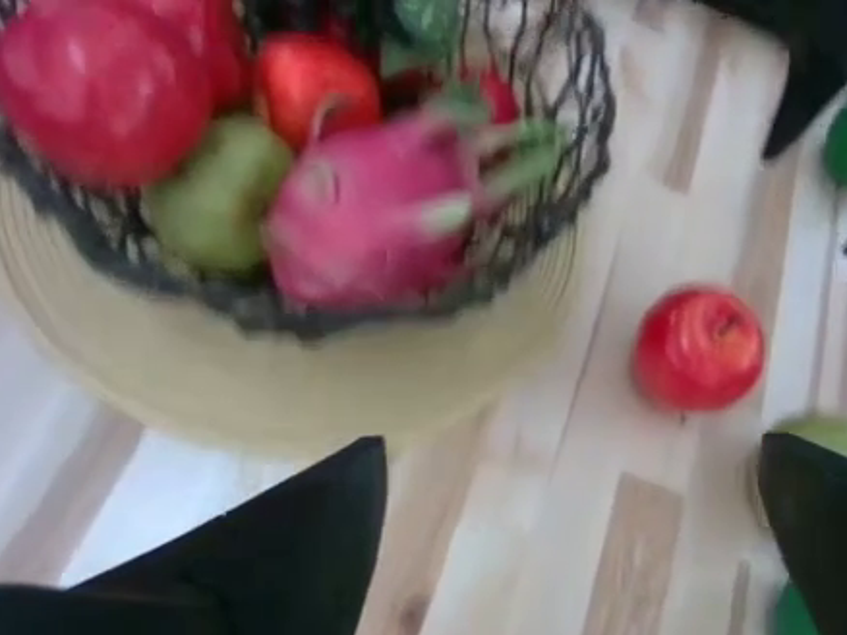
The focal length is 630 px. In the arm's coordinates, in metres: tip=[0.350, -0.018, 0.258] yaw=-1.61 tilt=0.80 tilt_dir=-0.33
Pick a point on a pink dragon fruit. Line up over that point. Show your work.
Pink dragon fruit: pixel (383, 194)
Where the gripper would land: (401, 573)
Gap right in the picture ≈ -0.033 m
Gap up in the picture ≈ 0.156 m
Picture right, in the arm's axes = (cos(yaw), sin(yaw)) = (cos(-1.61), sin(-1.61)) = (-0.039, -0.999)
Picture up, in the arm's axes = (-sin(yaw), cos(yaw)) = (0.999, -0.039)
Move = gap right × picture right + gap up × picture up = -0.033 × (-0.039, -0.999) + 0.156 × (0.999, -0.039) = (0.157, 0.027) m
Target = tip + move = (0.350, -0.018) + (0.157, 0.027) = (0.507, 0.009) m
Length of the move = √(0.157² + 0.027²) = 0.159 m
Lined up to begin with (within 0.02 m)? 0.159 ≥ 0.02, so no
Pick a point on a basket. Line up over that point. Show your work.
Basket: pixel (534, 39)
Where the gripper would land: (401, 573)
Gap right in the picture ≈ 0.054 m
Gap up in the picture ≈ 0.329 m
Picture right, in the arm's axes = (cos(yaw), sin(yaw)) = (cos(-1.61), sin(-1.61)) = (-0.039, -0.999)
Picture up, in the arm's axes = (-sin(yaw), cos(yaw)) = (0.999, -0.039)
Move = gap right × picture right + gap up × picture up = 0.054 × (-0.039, -0.999) + 0.329 × (0.999, -0.039) = (0.327, -0.067) m
Target = tip + move = (0.350, -0.018) + (0.327, -0.067) = (0.677, -0.085) m
Length of the move = √(0.327² + (-0.067)²) = 0.334 m
Lined up to begin with (within 0.02 m)? 0.334 ≥ 0.02, so no
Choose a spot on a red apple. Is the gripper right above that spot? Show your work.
Red apple: pixel (697, 366)
Where the gripper would land: (401, 573)
Gap right in the picture ≈ 0.156 m
Gap up in the picture ≈ 0.113 m
Picture right, in the arm's axes = (cos(yaw), sin(yaw)) = (cos(-1.61), sin(-1.61)) = (-0.039, -0.999)
Picture up, in the arm's axes = (-sin(yaw), cos(yaw)) = (0.999, -0.039)
Move = gap right × picture right + gap up × picture up = 0.156 × (-0.039, -0.999) + 0.113 × (0.999, -0.039) = (0.107, -0.160) m
Target = tip + move = (0.350, -0.018) + (0.107, -0.160) = (0.457, -0.178) m
Length of the move = √(0.107² + (-0.160)²) = 0.192 m
Lined up (within 0.02 m)? 0.192 ≥ 0.02, so no
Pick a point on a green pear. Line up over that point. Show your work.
Green pear: pixel (207, 204)
Where the gripper would land: (401, 573)
Gap right in the picture ≈ -0.115 m
Gap up in the picture ≈ 0.162 m
Picture right, in the arm's axes = (cos(yaw), sin(yaw)) = (cos(-1.61), sin(-1.61)) = (-0.039, -0.999)
Picture up, in the arm's axes = (-sin(yaw), cos(yaw)) = (0.999, -0.039)
Move = gap right × picture right + gap up × picture up = -0.115 × (-0.039, -0.999) + 0.162 × (0.999, -0.039) = (0.166, 0.109) m
Target = tip + move = (0.350, -0.018) + (0.166, 0.109) = (0.516, 0.091) m
Length of the move = √(0.166² + 0.109²) = 0.199 m
Lined up to begin with (within 0.02 m)? 0.199 ≥ 0.02, so no
